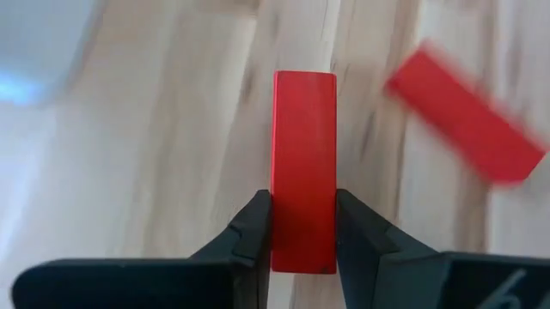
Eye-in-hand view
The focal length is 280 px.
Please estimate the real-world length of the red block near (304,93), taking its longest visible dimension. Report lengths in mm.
74
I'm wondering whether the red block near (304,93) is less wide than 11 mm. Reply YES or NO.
NO.
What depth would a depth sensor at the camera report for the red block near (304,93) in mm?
107
